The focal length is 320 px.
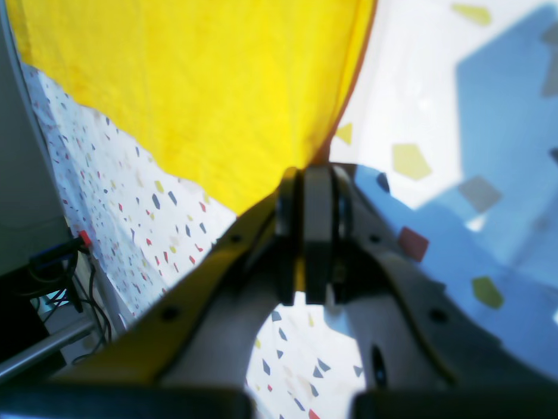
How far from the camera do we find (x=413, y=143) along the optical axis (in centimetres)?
9.0

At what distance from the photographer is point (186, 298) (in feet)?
0.225

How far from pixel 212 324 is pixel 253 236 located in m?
0.028

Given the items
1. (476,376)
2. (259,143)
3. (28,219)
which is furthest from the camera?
(28,219)

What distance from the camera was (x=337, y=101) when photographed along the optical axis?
10.7 cm

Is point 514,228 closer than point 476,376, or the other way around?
point 476,376

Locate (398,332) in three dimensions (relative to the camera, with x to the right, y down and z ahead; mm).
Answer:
(26, 26, 67)

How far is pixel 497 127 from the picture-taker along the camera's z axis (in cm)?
7.2

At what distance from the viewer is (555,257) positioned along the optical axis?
0.071m

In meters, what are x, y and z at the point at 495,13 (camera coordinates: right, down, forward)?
(0.047, -0.043, 0.066)

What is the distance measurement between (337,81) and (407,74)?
0.025m

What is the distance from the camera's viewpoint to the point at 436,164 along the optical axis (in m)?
0.086

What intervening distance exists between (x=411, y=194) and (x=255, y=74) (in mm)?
80

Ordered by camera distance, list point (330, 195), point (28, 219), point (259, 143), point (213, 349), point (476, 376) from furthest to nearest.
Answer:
point (28, 219) → point (259, 143) → point (330, 195) → point (213, 349) → point (476, 376)

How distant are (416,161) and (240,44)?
0.288 ft

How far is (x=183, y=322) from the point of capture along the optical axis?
0.063 m

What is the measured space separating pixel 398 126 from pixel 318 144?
34 millimetres

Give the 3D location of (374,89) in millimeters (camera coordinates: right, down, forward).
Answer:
(28, -35, 93)

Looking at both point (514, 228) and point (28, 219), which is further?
point (28, 219)

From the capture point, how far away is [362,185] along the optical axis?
0.353 ft

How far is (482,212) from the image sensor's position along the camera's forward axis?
81mm

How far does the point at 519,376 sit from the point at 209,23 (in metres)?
0.158

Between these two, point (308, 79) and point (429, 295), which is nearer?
point (429, 295)
